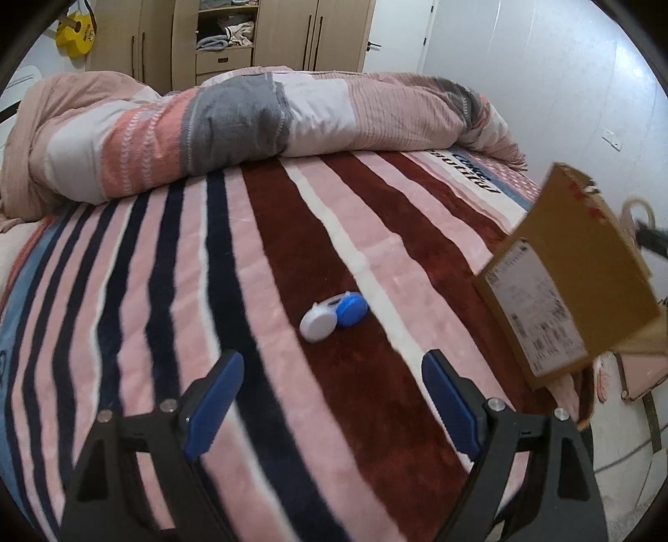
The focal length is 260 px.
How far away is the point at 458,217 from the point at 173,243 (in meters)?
0.408

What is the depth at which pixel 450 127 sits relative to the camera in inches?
22.13

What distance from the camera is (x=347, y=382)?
191mm

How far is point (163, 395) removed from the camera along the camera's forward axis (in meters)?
0.159

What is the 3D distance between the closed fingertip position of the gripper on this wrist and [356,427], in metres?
0.085

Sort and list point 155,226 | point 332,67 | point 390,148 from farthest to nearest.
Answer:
point 332,67, point 390,148, point 155,226

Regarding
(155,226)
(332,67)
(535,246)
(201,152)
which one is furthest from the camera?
(332,67)

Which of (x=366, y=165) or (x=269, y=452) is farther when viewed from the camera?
(x=366, y=165)

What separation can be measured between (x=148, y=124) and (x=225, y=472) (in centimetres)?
47.7

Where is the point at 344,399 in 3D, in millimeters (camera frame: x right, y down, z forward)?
(8, 90, 182)

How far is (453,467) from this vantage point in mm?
149

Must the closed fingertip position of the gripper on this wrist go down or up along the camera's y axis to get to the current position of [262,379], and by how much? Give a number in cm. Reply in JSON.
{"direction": "down", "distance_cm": 4.1}

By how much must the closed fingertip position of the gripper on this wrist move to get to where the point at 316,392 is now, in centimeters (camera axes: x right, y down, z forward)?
(-1.3, 5.0, 5.3)

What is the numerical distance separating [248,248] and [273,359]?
0.132 m

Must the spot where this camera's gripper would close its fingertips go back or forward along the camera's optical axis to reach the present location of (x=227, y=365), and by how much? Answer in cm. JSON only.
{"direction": "back", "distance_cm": 3.2}

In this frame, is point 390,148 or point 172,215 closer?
point 172,215

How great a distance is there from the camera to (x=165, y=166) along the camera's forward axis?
32.5 centimetres

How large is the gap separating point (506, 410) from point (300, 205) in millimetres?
329

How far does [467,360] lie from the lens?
0.211m

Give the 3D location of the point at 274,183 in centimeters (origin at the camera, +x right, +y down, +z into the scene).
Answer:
(-9.3, -15.9, 38.1)

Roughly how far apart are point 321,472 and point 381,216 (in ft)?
0.984

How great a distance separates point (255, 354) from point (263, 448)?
0.251 feet

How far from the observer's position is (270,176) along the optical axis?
1.310 ft

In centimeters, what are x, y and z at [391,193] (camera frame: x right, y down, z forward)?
(9.3, -14.1, 38.2)

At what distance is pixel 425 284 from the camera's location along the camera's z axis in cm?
26.2

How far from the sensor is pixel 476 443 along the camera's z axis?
0.187 feet
